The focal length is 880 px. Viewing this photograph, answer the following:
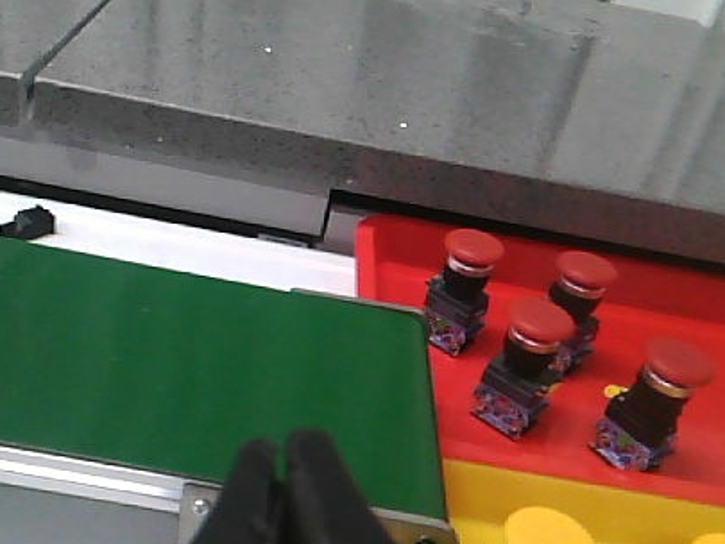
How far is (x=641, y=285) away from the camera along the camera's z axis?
2.232 feet

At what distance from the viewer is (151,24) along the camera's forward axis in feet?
2.431

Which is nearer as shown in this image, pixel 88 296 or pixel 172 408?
pixel 172 408

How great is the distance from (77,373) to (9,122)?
11.55 inches

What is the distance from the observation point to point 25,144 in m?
0.629

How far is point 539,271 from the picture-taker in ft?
2.211

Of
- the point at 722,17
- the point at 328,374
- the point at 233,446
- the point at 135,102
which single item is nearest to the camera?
the point at 233,446

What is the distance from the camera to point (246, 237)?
67.8 cm

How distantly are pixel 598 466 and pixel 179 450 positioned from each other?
228 mm

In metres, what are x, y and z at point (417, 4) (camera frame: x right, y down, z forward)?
(0.060, -0.294, 0.981)

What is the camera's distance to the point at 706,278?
2.224 feet

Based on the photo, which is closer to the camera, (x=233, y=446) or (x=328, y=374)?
(x=233, y=446)

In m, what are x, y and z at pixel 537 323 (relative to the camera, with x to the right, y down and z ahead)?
(0.096, 0.028, 0.498)

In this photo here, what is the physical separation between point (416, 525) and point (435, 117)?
1.308 feet

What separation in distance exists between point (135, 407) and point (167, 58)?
1.251 feet

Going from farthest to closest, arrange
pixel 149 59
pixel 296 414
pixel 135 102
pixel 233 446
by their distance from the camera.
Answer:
pixel 149 59 → pixel 135 102 → pixel 296 414 → pixel 233 446

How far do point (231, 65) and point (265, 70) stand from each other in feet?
0.091

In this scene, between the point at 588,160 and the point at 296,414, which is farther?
the point at 588,160

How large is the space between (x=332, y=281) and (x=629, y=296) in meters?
0.226

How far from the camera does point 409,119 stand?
0.675 meters

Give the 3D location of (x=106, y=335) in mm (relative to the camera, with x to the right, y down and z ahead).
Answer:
(-124, 31, 417)

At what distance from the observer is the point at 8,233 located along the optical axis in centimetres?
58.5

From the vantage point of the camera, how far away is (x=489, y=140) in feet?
2.205
